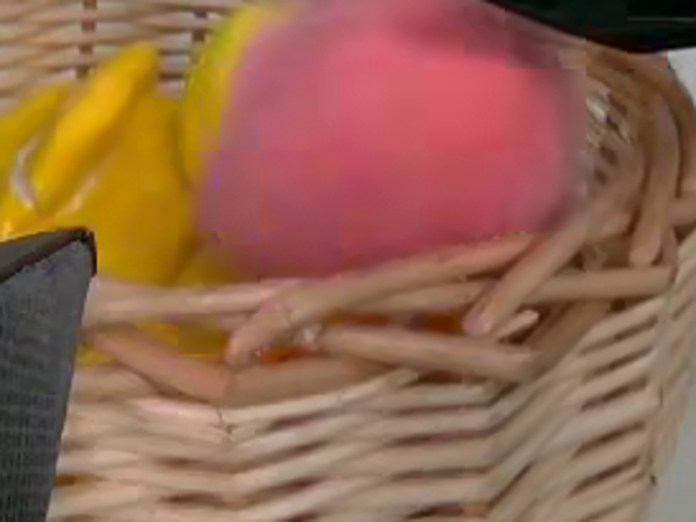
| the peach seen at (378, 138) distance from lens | 16 cm |
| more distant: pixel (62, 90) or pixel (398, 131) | Pixel (62, 90) |
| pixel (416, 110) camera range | 16 cm |
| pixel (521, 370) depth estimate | 14 cm |
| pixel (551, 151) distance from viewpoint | 16 cm |
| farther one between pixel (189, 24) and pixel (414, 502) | Pixel (189, 24) |
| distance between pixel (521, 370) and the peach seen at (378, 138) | 5 cm |
